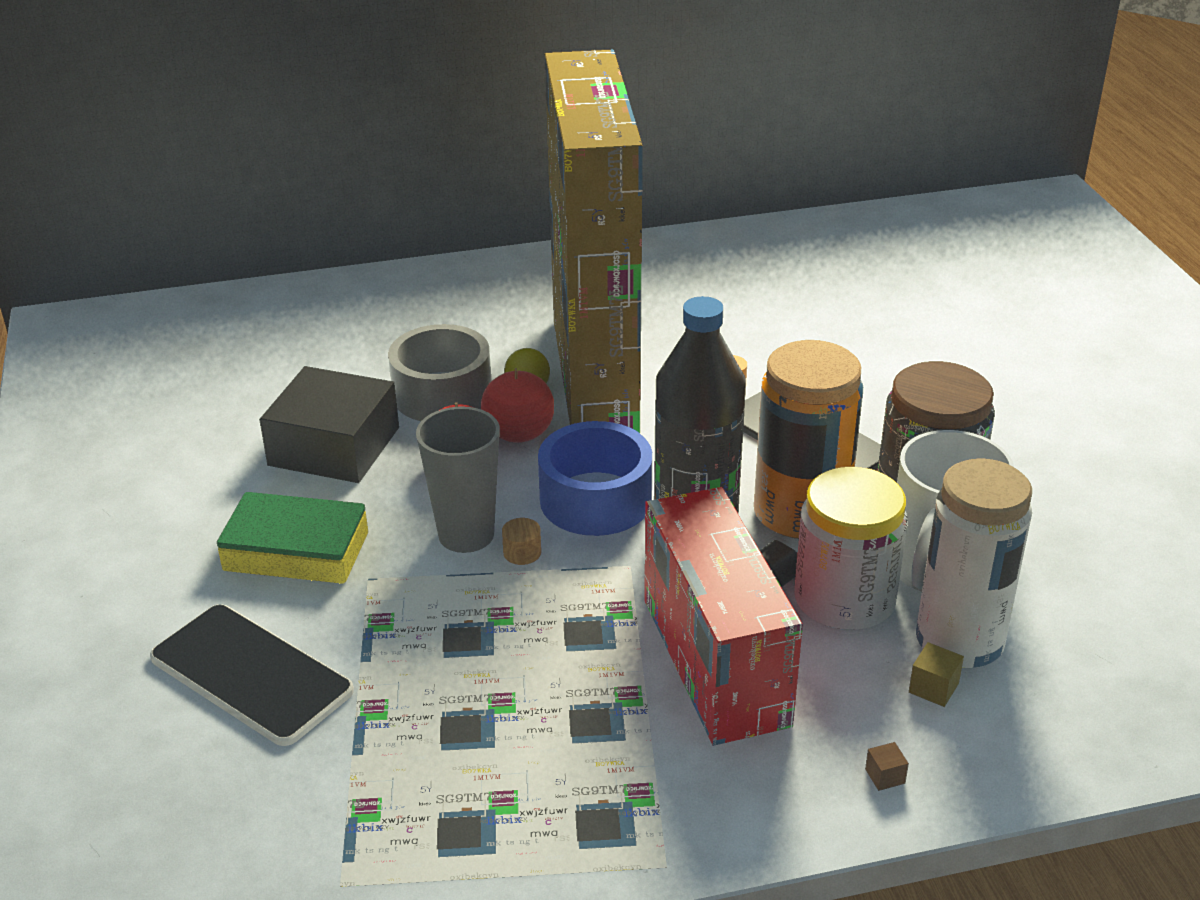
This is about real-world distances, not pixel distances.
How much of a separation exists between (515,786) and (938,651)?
1.049 ft

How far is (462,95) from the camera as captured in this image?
60.13 inches

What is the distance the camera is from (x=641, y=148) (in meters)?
1.191

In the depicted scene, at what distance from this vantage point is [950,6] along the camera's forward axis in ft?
5.245

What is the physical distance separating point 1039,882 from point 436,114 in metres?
1.093

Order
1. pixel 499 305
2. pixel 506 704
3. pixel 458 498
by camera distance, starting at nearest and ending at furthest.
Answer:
pixel 506 704 → pixel 458 498 → pixel 499 305

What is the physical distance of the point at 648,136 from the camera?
5.261 ft

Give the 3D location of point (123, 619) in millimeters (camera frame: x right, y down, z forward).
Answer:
(-369, 131, 1169)

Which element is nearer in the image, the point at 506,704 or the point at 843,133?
the point at 506,704

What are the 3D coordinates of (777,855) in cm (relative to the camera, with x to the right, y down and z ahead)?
(11.5, 26.4, 98.2)

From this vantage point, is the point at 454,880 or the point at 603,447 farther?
the point at 603,447

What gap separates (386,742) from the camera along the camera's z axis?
3.490ft

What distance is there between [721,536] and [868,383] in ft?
1.289

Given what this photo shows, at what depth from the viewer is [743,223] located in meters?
1.675

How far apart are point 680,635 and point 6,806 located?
47.7 centimetres

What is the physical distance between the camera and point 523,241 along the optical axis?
164.2 cm

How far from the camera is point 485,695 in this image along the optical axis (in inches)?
43.29
